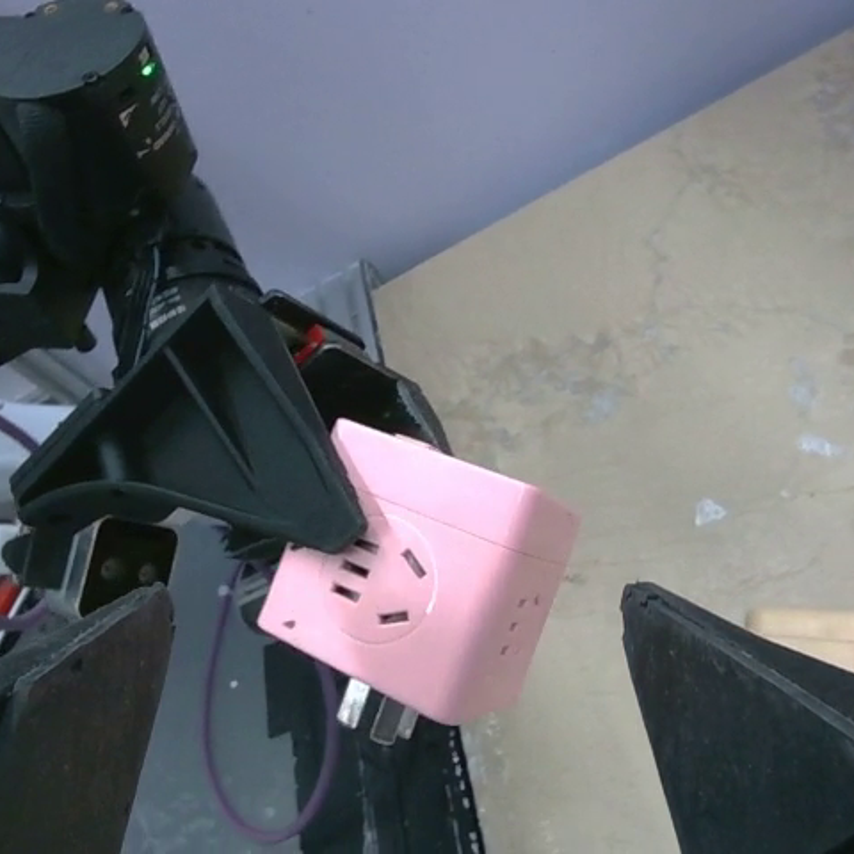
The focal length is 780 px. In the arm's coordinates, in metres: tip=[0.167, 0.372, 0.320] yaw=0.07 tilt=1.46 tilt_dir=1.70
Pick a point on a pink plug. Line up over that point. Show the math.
Pink plug: at (417, 609)
Going straight down, the gripper lands at: (480, 642)
Error right in the picture: about -0.012 m
Error up in the picture: about 0.008 m
Picture right, in the arm's axes = (cos(yaw), sin(yaw)) = (cos(0.07), sin(0.07)) = (0.998, 0.070)
Picture up, in the arm's axes = (-sin(yaw), cos(yaw)) = (-0.070, 0.998)
Move = error right * picture right + error up * picture up = -0.012 * (0.998, 0.070) + 0.008 * (-0.070, 0.998) = (-0.013, 0.007) m
Target = tip + move = (0.167, 0.372) + (-0.013, 0.007) = (0.154, 0.379) m
Length of the move = sqrt((-0.013)^2 + 0.007^2) = 0.015 m
Lined up before the move (within 0.02 m)? 0.015 < 0.02, so yes
